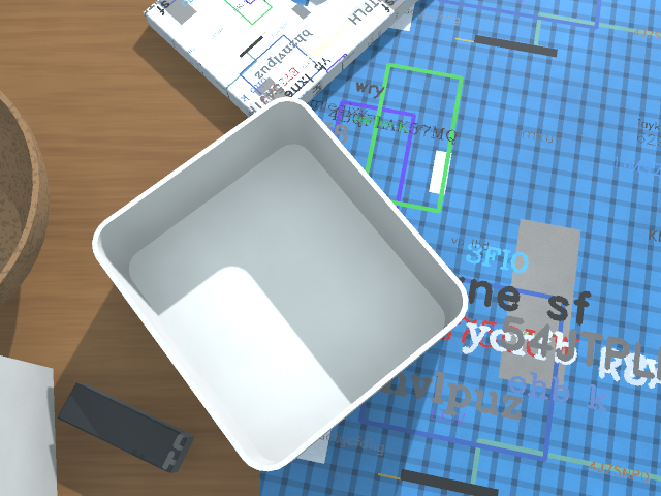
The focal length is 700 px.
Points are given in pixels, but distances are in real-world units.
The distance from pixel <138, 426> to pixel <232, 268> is 9 centimeters.
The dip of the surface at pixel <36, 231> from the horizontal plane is 82°.
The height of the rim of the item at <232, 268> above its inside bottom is 5 centimeters.
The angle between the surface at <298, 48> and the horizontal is 0°.
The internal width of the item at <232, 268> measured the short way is 12 centimeters.
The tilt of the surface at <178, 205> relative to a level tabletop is 90°.
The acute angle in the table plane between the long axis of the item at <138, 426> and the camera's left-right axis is 24°.
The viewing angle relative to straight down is 15°.
